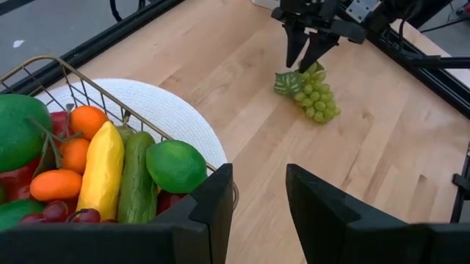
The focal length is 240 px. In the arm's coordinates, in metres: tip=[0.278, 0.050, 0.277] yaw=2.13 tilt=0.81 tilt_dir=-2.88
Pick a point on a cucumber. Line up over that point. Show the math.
Cucumber: at (137, 198)
Where the gripper would land: (190, 219)
Offset right in the picture ≈ -0.067 m
Offset up in the picture ≈ 0.010 m
Picture right, in the arm's axes = (cos(yaw), sin(yaw)) = (cos(2.13), sin(2.13)) = (-0.531, 0.848)
Picture up, in the arm's axes = (-sin(yaw), cos(yaw)) = (-0.848, -0.531)
Move = offset right · picture right + offset up · picture up = -0.067 · (-0.531, 0.848) + 0.010 · (-0.848, -0.531) = (0.027, -0.062) m
New position = tip + move = (0.278, 0.050) + (0.027, -0.062) = (0.305, -0.012) m
Distance to move = √(0.027² + (-0.062)²) = 0.068 m
Already lined up (within 0.02 m)? 0.068 ≥ 0.02, so no
